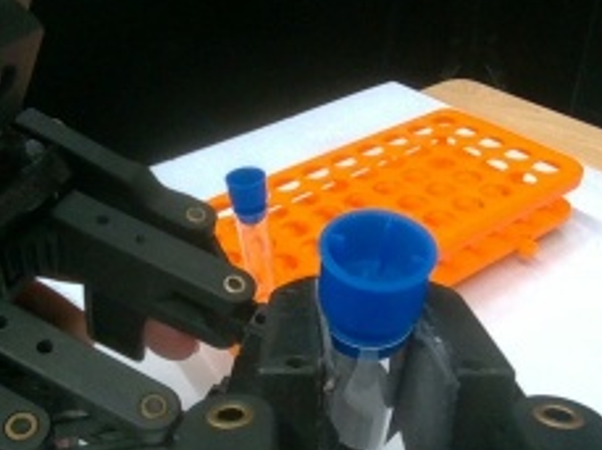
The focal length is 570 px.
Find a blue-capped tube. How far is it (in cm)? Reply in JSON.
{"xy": [245, 177], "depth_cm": 23.1}
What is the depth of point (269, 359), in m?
0.078
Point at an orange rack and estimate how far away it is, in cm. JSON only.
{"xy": [450, 172], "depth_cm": 35.4}
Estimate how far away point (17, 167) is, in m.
0.124
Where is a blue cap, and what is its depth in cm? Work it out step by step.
Position in the image: (377, 246)
Endpoints: (372, 348), (380, 211)
Span in pixels = sqrt((380 - 372)^2 + (348 - 211)^2) = 137 px
Real span ≈ 2.0 cm
Depth = focal length * real span / span in pixels = 570 * 2.0 / 137 = 8.3 cm
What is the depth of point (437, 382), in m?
0.078
